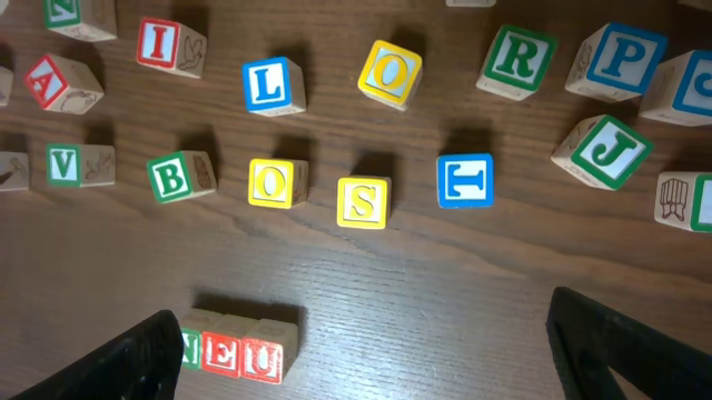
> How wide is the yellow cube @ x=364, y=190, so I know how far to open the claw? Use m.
Approximately 0.031m.
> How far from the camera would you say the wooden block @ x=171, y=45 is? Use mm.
233mm from the camera.
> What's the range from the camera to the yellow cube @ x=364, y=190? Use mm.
Approximately 217mm.
